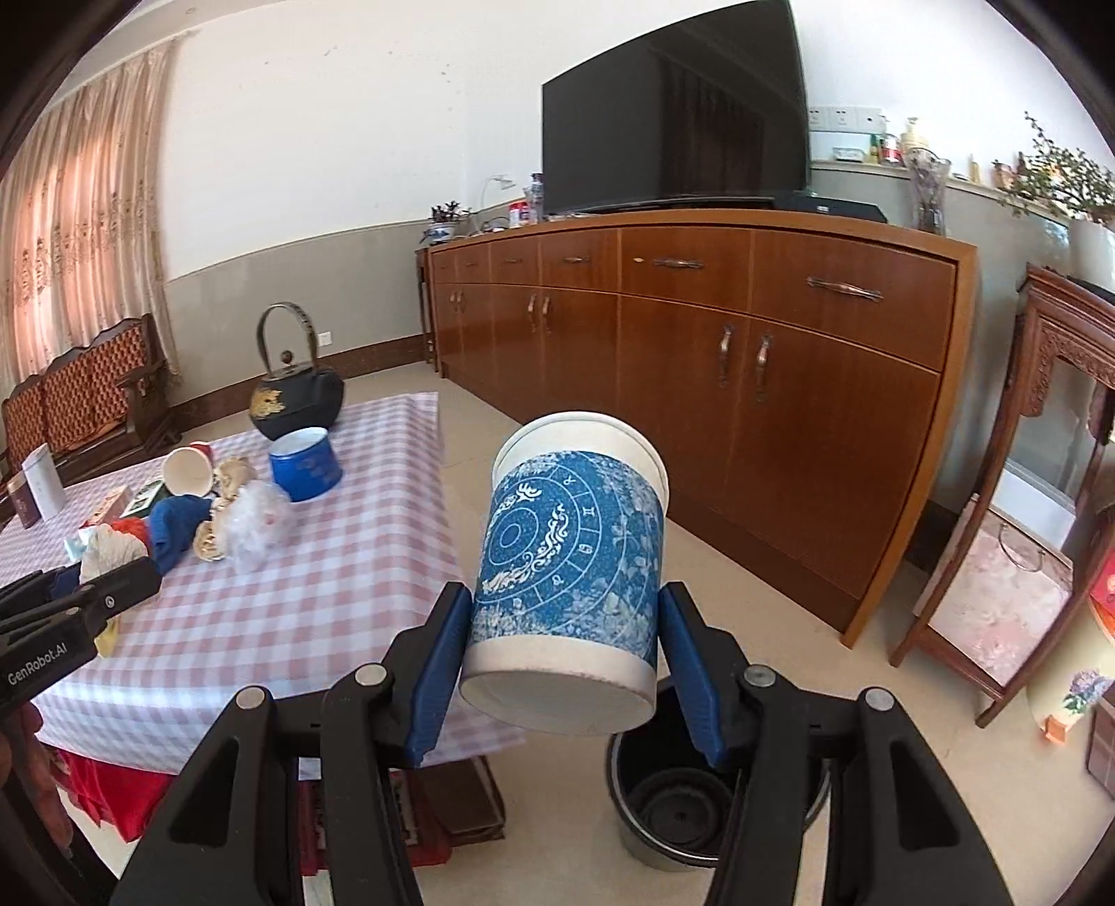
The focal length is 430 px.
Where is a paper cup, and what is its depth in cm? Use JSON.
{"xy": [563, 643], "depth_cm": 9.4}
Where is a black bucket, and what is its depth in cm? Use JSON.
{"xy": [671, 800], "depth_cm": 48.6}
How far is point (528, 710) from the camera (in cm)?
10.7
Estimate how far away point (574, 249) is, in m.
1.067
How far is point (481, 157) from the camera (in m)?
2.072
